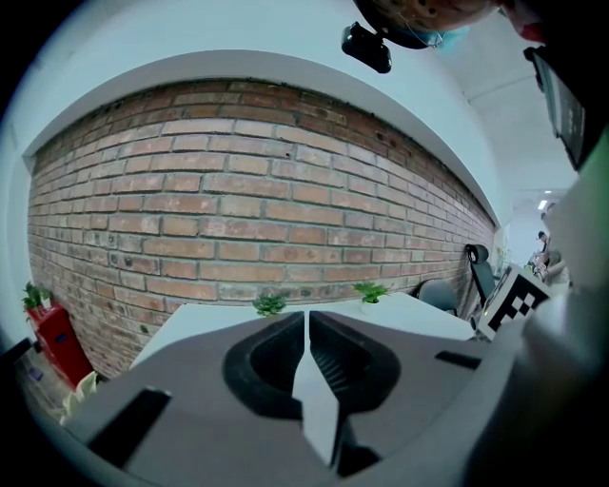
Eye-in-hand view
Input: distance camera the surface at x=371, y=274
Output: 18.9 in
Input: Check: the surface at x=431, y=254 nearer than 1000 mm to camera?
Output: Yes
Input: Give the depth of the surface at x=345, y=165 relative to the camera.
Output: 16.3 in
